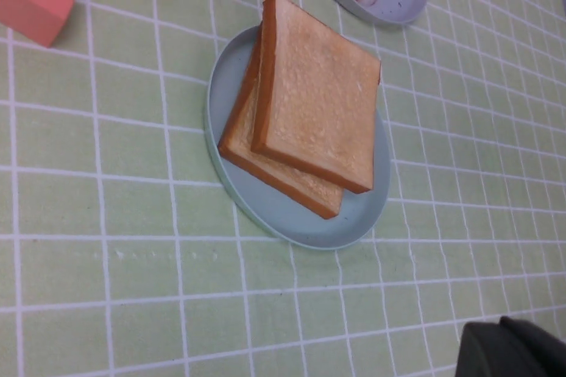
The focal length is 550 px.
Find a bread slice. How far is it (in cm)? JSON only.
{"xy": [319, 78], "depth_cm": 41.2}
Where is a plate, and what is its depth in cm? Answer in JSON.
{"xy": [281, 217], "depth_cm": 42.3}
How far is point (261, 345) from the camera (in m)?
0.39
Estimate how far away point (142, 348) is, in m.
0.33
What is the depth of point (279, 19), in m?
0.39
